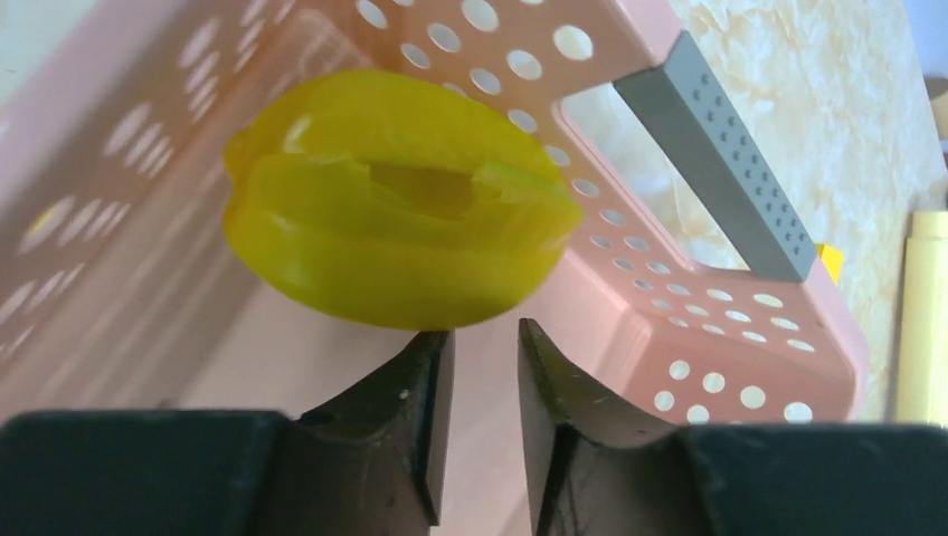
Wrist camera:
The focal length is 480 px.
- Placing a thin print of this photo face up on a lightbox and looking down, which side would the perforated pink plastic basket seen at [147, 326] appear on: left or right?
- Left
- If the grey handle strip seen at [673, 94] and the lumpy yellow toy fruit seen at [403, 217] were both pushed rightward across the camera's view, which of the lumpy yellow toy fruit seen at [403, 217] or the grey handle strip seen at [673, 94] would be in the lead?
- The grey handle strip
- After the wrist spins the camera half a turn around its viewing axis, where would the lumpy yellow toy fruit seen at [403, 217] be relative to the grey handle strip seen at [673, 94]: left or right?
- Right
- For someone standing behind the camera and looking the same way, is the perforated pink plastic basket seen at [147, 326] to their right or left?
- Left
